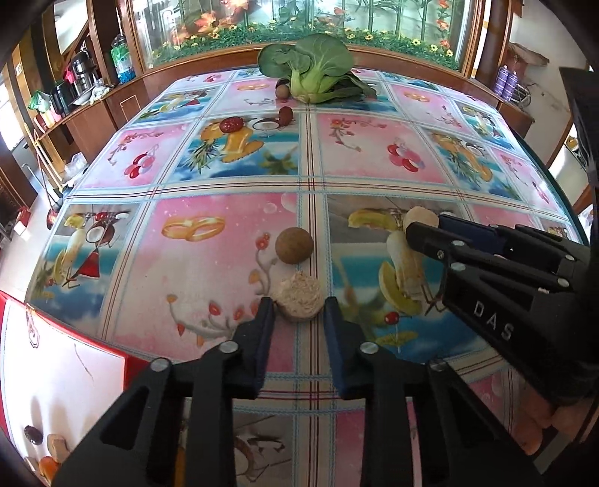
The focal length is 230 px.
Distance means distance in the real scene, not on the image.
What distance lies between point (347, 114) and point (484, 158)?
0.205 meters

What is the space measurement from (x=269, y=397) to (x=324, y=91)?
327 millimetres

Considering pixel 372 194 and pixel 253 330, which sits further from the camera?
pixel 372 194

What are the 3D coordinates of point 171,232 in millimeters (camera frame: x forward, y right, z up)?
(156, -95, 11)

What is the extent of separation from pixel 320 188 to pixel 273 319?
11.0 cm

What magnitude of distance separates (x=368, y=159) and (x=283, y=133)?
94mm

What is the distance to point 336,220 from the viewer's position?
0.524 feet

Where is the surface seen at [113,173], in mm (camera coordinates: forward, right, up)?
(196, -215, 87)

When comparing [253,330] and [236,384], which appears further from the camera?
[253,330]

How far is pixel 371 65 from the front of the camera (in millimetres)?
813

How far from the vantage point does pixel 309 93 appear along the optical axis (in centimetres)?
25.1

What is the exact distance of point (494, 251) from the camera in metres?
0.104

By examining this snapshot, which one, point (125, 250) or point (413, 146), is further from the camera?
point (413, 146)

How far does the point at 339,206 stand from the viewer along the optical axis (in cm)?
16.7

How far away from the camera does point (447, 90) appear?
33.1cm

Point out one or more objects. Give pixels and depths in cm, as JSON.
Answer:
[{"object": "cabbage", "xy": [311, 69], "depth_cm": 22.9}, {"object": "tabletop", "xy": [374, 157], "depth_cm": 20.2}]

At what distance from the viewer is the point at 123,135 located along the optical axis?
0.786 feet

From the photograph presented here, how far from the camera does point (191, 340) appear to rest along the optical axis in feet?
0.379
